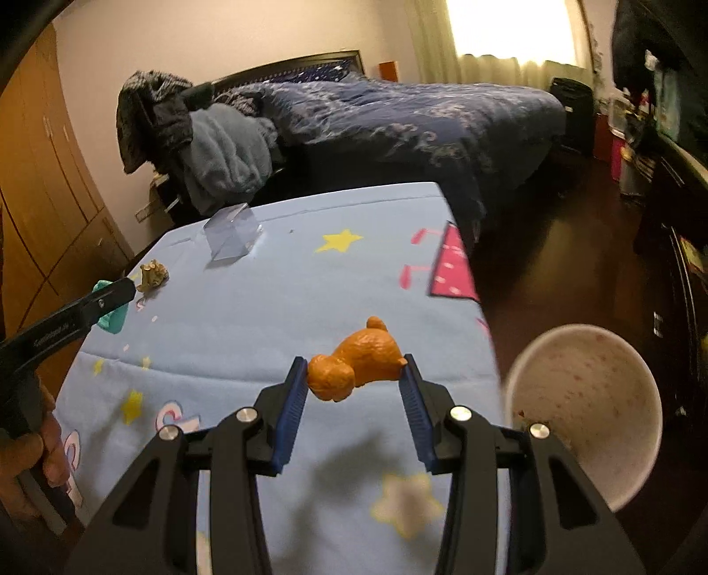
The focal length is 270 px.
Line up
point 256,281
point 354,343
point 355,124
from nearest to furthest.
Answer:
point 354,343 → point 256,281 → point 355,124

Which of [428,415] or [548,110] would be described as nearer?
[428,415]

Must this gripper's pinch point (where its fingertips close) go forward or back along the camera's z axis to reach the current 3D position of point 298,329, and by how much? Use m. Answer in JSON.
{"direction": "forward", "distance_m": 0.089}

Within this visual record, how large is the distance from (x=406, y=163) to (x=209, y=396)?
1.848 ft

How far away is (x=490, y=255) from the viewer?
95.3 centimetres

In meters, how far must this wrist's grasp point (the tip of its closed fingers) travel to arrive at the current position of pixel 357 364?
0.023

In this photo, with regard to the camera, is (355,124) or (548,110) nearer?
(355,124)

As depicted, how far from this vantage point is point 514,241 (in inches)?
38.90

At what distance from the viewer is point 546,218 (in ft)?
3.487

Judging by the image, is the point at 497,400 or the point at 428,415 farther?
the point at 497,400

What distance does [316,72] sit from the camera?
172.9 cm

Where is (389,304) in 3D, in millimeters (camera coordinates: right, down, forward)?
(27, 8, 218)

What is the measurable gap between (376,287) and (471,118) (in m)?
0.537

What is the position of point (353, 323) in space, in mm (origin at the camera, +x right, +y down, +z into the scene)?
(-1, 22, 210)

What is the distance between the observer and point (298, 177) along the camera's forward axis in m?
0.881

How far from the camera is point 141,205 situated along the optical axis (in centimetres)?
155.5

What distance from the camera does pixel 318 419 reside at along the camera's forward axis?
15.9 centimetres

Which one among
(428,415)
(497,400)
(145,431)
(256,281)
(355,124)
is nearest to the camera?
(428,415)

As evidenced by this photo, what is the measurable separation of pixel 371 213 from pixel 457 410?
293 mm

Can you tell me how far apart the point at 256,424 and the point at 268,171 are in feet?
2.812

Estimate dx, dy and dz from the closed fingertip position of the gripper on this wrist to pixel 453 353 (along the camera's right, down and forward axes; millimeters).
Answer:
(66, 4, 44)

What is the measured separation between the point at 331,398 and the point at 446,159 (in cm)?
52.4

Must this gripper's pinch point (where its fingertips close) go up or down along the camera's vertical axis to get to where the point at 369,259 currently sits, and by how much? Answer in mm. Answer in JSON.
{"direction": "up", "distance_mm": 70}

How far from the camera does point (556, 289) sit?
776 mm

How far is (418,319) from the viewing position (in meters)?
0.200

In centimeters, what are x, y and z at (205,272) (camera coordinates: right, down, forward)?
(-19.7, -2.8, 31.9)

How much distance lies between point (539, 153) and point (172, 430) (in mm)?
1634
